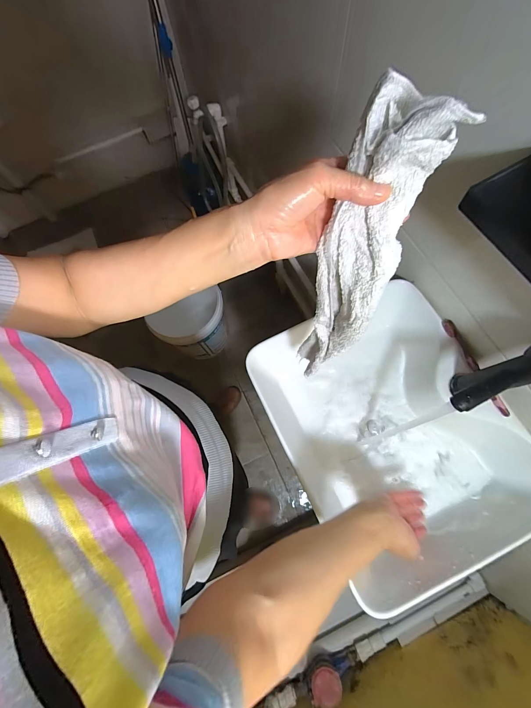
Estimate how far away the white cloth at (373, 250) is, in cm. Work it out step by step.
Edges: (461, 101), (305, 375)
Actual span ≈ 34.9 cm
Span in the image = √((461 − 305)² + (375 − 101)²) = 315 px
Focal length ≈ 290 px
Depth = focal length × actual span ÷ span in the image = 290 × 34.9 ÷ 315 = 32.1 cm
